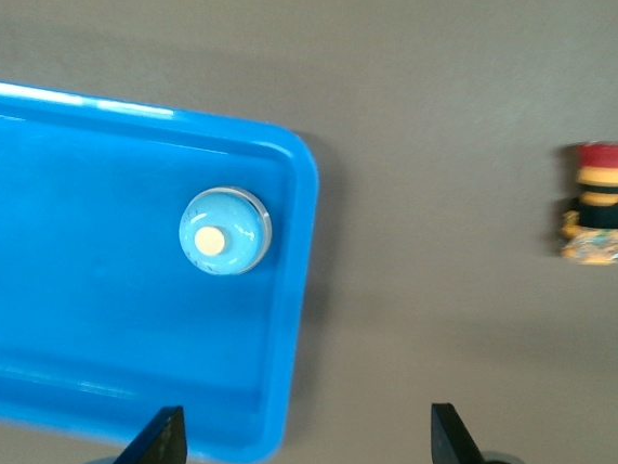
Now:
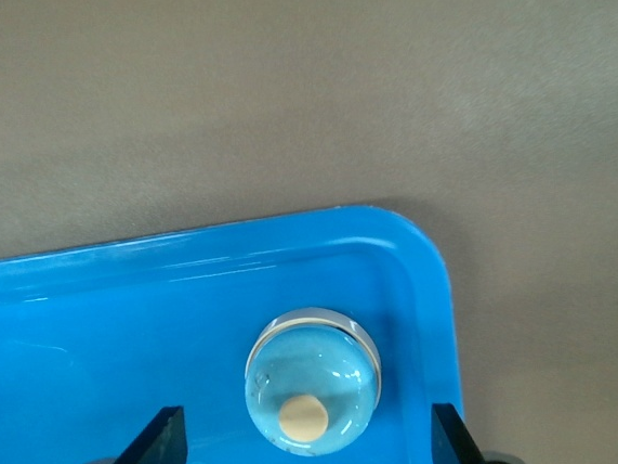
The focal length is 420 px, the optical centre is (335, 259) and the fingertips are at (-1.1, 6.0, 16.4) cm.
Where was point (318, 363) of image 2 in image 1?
[231, 216]
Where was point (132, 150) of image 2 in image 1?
[152, 48]
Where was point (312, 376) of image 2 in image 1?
[224, 221]
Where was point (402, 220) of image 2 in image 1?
[300, 143]
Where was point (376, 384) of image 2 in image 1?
[261, 246]
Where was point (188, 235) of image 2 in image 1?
[173, 111]
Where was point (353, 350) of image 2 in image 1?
[254, 219]
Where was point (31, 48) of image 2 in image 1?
out of view
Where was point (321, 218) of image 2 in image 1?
[256, 127]
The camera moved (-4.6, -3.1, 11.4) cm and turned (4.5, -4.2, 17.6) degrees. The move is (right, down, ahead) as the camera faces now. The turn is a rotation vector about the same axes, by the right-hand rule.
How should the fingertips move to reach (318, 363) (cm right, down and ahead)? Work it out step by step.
In image 1: (231, 216)
Lens distortion: small
Without the rotation = (231, 216) rotated by (-4.5, 4.2, -17.6) degrees = (260, 277)
Parallax in y = 277 - 363 = -86 px
Pixels from centre = 277 - 259 = 18 px
Depth = (focal length * move down - pixels from centre * move ahead) / parallax = (420 * (-3.1) - 18 * 11.4) / (-86) = (-1302 - 205.2) / (-86) = -1507.2 / (-86) = 17.5 cm
Right of the camera = (x - centre x) * depth / focal length = (318 - 335) * 17.5 / 420 = -0.7 cm
Down from the camera = (y - centre y) * depth / focal length = (363 - 259) * 17.5 / 420 = 4.3 cm
From the fingertips = (right, down, depth) - fingertips = (-0.7, 4.3, 17.5) - (-1.1, 6.0, 16.4) = (0.4, -1.7, 1.1) cm
Between the fingers? maybe
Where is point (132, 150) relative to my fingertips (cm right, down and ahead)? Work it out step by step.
In image 1: (152, 48)
Lens distortion: small, but the parallax is too slight for a reliable depth
Depth by eye: about 19.3 cm
Right of the camera = (x - centre x) * depth / focal length = (132 - 335) * 19.3 / 420 = -9.3 cm
Down from the camera = (y - centre y) * depth / focal length = (150 - 259) * 19.3 / 420 = -5.0 cm
From the fingertips = (right, down, depth) - fingertips = (-9.3, -5.0, 19.3) - (-1.1, 6.0, 16.4) = (-8.2, -11.0, 2.9) cm
Between the fingers? no
